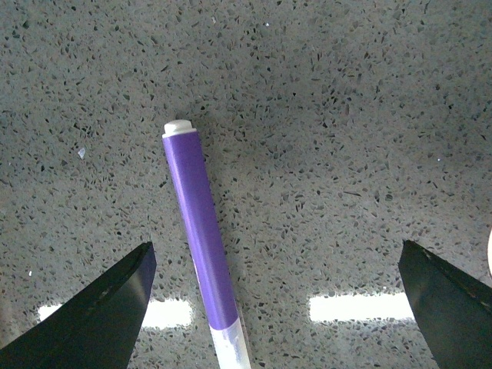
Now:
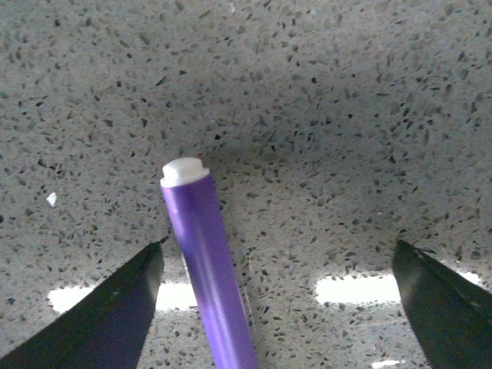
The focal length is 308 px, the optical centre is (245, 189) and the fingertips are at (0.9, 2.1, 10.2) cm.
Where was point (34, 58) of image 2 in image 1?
[77, 51]
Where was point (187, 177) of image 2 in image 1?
[181, 130]
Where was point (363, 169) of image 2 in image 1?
[305, 132]
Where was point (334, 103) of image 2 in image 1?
[283, 85]
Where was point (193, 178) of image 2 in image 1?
[185, 131]
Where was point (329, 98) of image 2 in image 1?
[279, 81]
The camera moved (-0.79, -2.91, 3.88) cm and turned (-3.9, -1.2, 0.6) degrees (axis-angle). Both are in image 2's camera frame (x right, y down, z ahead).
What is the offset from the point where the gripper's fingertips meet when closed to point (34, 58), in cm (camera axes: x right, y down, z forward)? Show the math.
In image 1: (77, 51)
Lens distortion: small
Without the rotation = (77, 51) rotated by (3.9, 1.2, -0.6) degrees = (78, 29)
Shift in x = 78 - 34 = 44 px
Pixels from centre = 78 - 245 = -167 px
Depth = (focal length · move right - pixels from centre · move ahead) / shift = (308 · (-0.79) - (-167) · 3.88) / 44 = (-243.32 - (-647.96)) / 44 = 404.64 / 44 = 9.2 cm
Right of the camera = (x - centre x) · depth / focal length = (34 - 245) · 9.2 / 308 = -6.3 cm
Down from the camera = (y - centre y) · depth / focal length = (58 - 189) · 9.2 / 308 = -3.9 cm
From the fingertips = (right, down, depth) - fingertips = (-6.3, -3.9, 9.2) - (0.9, 2.1, 10.2) = (-7.2, -6.0, -1.0) cm
Would the fingertips close on that exact spot? no
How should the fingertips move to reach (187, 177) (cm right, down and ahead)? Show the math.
In image 1: (181, 130)
Lens distortion: small
Without the rotation = (181, 130) rotated by (3.9, 1.2, -0.6) degrees = (186, 109)
Shift in y = 109 - 177 = -68 px
Pixels from centre = 109 - 189 = -80 px
Depth = (focal length · move down - pixels from centre · move ahead) / shift = (308 · (-2.91) - (-80) · 3.88) / (-68) = (-896.28 - (-310.4)) / (-68) = -585.88 / (-68) = 8.6 cm
Right of the camera = (x - centre x) · depth / focal length = (187 - 245) · 8.6 / 308 = -1.6 cm
Down from the camera = (y - centre y) · depth / focal length = (177 - 189) · 8.6 / 308 = -0.3 cm
From the fingertips = (right, down, depth) - fingertips = (-1.6, -0.3, 8.6) - (0.9, 2.1, 10.2) = (-2.5, -2.4, -1.6) cm
Would the fingertips close on that exact spot? no
